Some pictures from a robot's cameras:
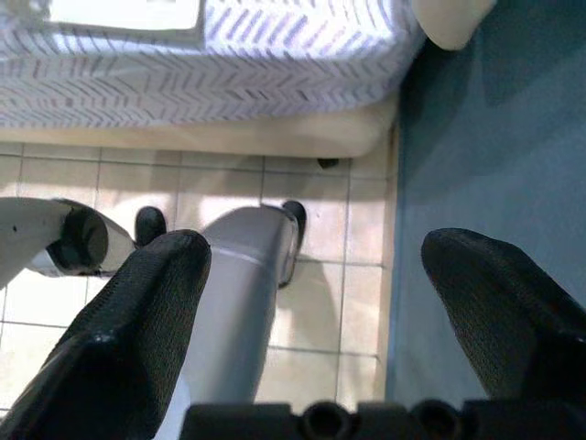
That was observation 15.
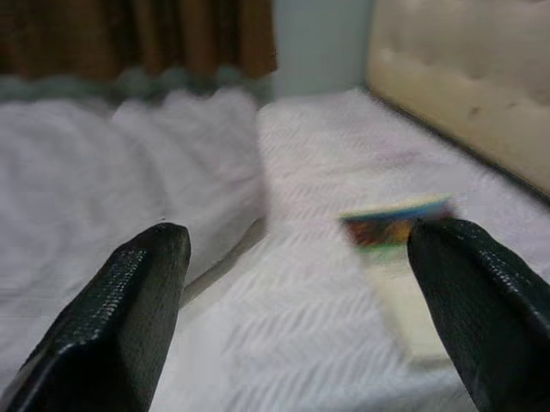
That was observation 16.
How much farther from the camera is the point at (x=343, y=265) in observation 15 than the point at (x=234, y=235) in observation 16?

245 millimeters.

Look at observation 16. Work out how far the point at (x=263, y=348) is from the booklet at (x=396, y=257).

243 millimeters.

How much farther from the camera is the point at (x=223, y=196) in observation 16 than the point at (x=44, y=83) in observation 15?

141 millimeters.

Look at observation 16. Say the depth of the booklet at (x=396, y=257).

518 millimeters.

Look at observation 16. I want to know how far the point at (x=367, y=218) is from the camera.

595 millimeters.

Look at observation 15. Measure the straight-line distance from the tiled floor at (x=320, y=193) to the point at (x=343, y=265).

152 millimeters.

